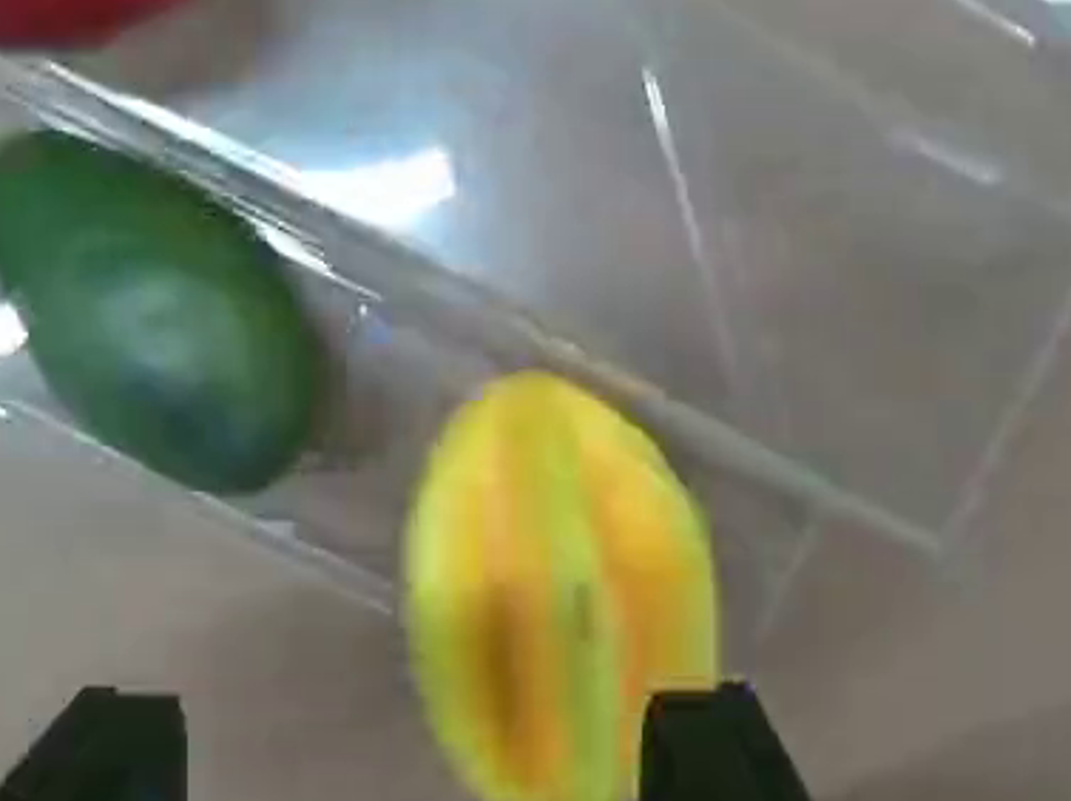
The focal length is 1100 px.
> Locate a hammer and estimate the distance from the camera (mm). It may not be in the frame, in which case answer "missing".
missing
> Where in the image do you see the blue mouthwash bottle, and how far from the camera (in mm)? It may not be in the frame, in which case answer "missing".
missing
